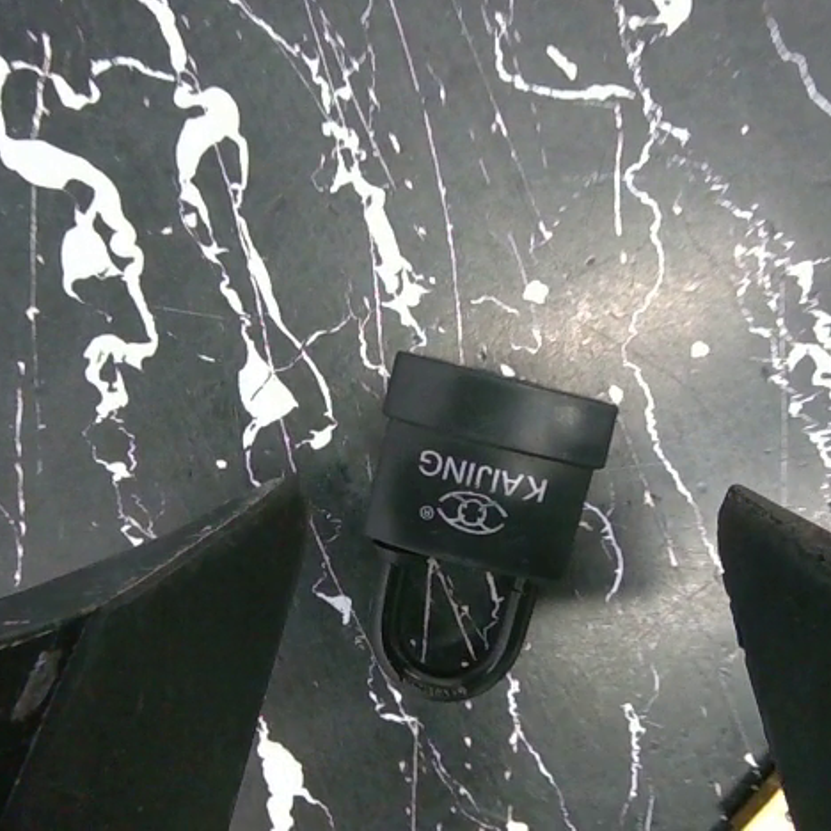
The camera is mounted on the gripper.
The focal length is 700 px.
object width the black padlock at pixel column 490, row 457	5 cm.
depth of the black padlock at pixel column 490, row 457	17 cm.
